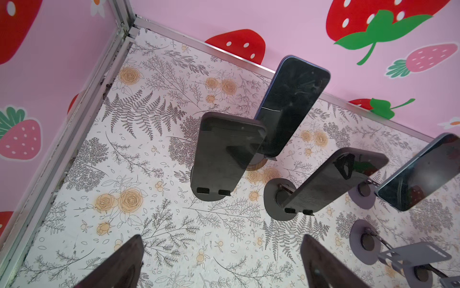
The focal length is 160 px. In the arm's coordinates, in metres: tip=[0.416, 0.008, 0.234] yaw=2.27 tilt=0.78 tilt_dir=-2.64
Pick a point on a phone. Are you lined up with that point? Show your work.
Phone: at (301, 79)
Where the gripper would land, going straight down: (198, 216)
Error right in the image ≈ 0.115 m
Error up in the image ≈ 0.167 m
Image right, in the arm's axes = (cos(yaw), sin(yaw)) = (cos(2.27), sin(2.27)) = (-0.644, 0.765)
Image up, in the arm's axes = (-sin(yaw), cos(yaw)) = (-0.765, -0.644)
Move = error right · image right + error up · image up = 0.115 · (-0.644, 0.765) + 0.167 · (-0.765, -0.644) = (-0.202, -0.020) m
New position = tip + move = (0.416, 0.008) + (-0.202, -0.020) = (0.214, -0.012) m
Distance to move = √((-0.202)² + (-0.020)²) = 0.203 m
Lined up (within 0.02 m)? 0.203 ≥ 0.02, so no
